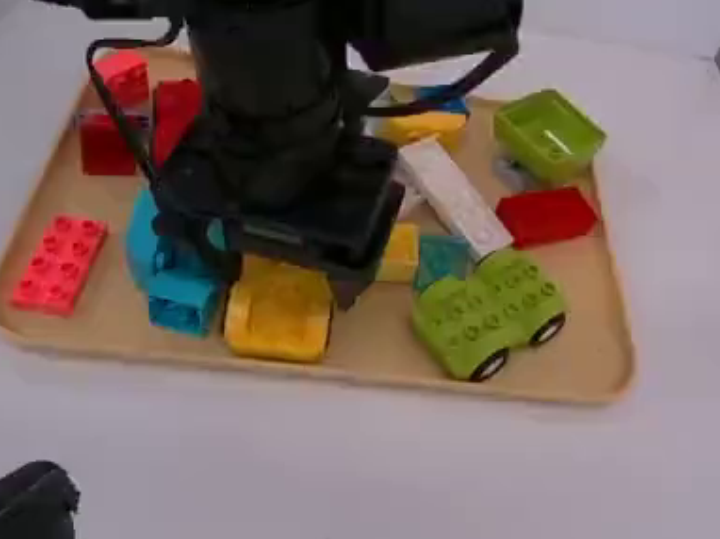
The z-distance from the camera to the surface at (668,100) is 26 in.
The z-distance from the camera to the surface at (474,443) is 16 in.
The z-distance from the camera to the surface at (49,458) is 15 in.
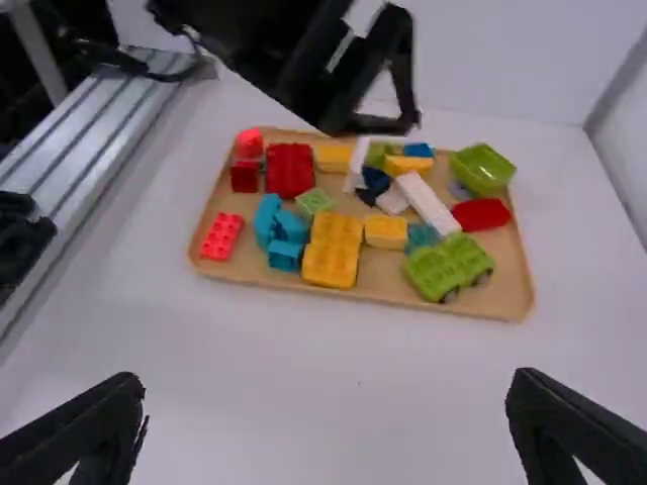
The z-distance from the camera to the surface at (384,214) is 20 in.
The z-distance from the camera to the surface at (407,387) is 14 in.
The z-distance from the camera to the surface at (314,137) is 23 in.
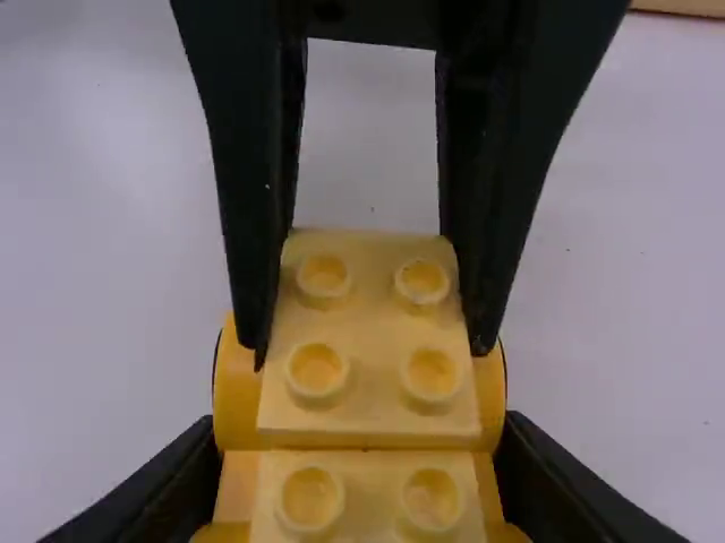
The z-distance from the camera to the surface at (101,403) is 4 in.
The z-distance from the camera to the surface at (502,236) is 3 in.
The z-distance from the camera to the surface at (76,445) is 4 in.
